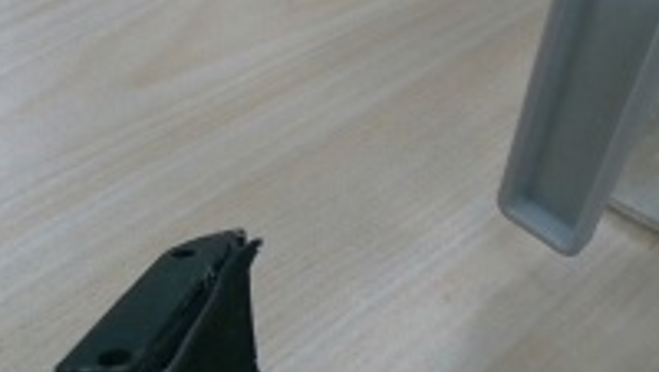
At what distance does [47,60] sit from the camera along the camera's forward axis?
0.743 ft

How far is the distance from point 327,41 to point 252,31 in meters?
0.024

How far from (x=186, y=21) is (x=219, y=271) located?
0.546 ft

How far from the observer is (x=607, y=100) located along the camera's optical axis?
125 mm

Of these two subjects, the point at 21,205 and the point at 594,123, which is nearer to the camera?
the point at 594,123

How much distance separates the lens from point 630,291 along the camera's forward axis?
168 millimetres

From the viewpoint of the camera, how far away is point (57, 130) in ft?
0.679

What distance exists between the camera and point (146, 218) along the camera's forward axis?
0.612 feet

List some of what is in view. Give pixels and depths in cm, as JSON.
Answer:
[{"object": "grey handle", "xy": [588, 77], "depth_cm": 12.6}]

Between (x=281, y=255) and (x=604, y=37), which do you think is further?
(x=281, y=255)

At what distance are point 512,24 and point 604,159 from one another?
0.117 m

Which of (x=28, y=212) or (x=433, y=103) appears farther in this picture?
(x=433, y=103)

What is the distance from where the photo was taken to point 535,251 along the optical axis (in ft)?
0.579

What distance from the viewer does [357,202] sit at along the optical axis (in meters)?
0.188

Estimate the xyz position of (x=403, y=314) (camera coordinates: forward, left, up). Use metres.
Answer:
(0.166, -0.018, -0.030)

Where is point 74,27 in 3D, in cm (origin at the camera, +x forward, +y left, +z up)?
(23.7, 7.8, 4.9)

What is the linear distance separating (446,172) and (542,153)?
53 millimetres

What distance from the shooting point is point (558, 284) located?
0.170 metres
